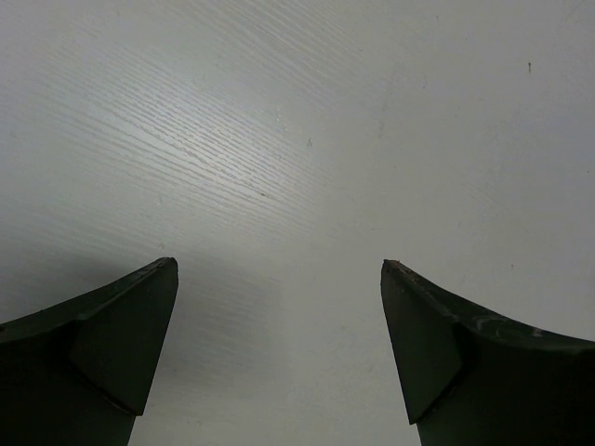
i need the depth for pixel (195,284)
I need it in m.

0.239 metres

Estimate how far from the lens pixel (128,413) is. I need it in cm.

10.8 centimetres

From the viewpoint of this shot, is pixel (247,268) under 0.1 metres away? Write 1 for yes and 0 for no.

0

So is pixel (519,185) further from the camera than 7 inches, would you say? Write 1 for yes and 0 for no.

1

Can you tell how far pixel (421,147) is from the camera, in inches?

12.1 inches

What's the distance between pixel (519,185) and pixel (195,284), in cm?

32.6 centimetres

